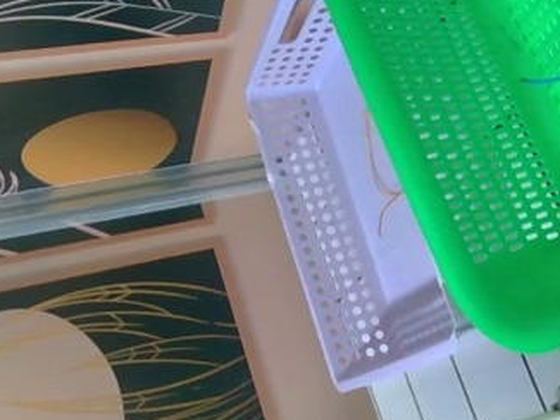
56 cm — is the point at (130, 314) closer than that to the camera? nope
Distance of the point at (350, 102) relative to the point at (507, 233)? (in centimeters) 31.2
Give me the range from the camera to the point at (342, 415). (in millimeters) 844
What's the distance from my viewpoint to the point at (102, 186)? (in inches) 34.8
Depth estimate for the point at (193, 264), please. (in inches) 35.3
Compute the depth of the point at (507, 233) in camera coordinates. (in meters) 0.410
